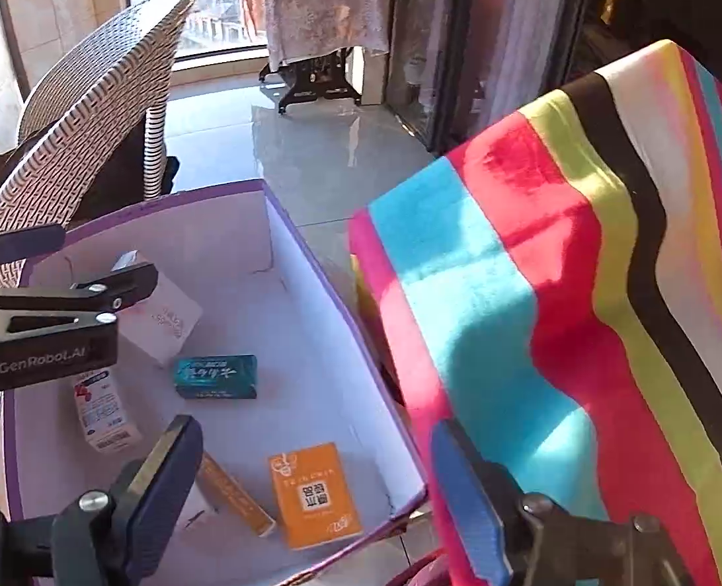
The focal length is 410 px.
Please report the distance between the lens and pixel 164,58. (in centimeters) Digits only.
36.4
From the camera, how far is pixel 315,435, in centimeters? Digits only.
30.8
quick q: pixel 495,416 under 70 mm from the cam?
No.
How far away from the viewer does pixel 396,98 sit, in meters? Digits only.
1.727
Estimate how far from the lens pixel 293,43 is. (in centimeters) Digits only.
137.4
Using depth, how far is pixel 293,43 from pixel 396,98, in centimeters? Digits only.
55.2
